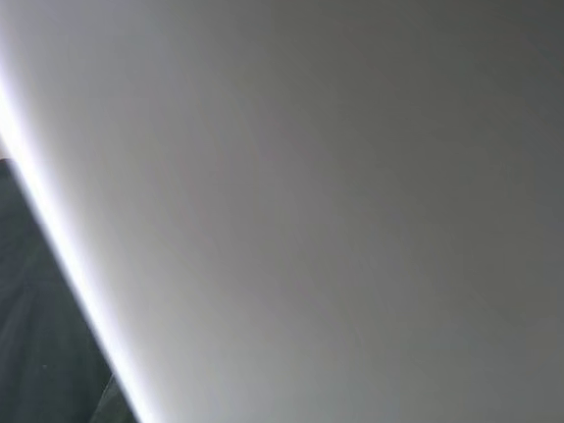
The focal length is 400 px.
Query: The surface at (100, 112) closer than 5 inches to the lens? True or false?
Result: True
Query: How far off is the surface at (522, 152) from the surface at (28, 3)? Round it.
Result: Approximately 3 inches
Query: distance camera the surface at (54, 136)
Round it.
Result: Approximately 3 inches
Query: Not the pixel distance, the real one: how far is the white panel at (333, 189) from the surface at (118, 34)? Round it.
Result: Approximately 1 inch
